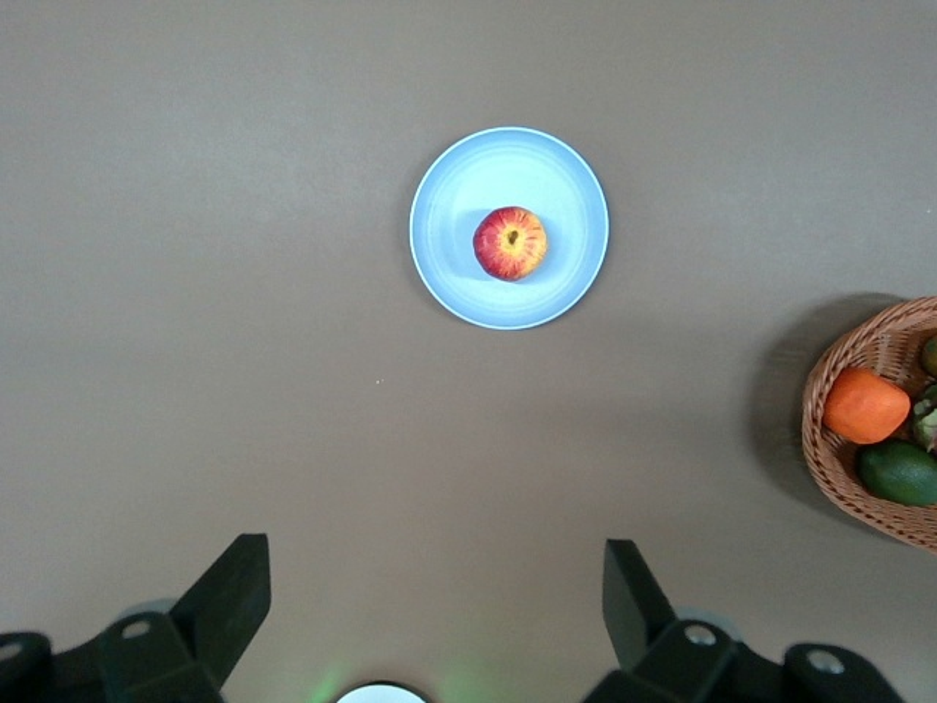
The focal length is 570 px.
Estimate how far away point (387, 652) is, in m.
0.693
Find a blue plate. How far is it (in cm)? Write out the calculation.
Pixel: (573, 204)
Edge pixels: (508, 128), (508, 330)
Apparent size = 330 - 128 = 202 px
True size: about 19.9 cm
Depth = focal length * true size / apparent size = 570 * 19.9 / 202 = 56.2 cm
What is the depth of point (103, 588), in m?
0.682
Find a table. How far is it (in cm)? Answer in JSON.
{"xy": [437, 614], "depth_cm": 68.2}
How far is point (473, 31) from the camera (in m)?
0.555
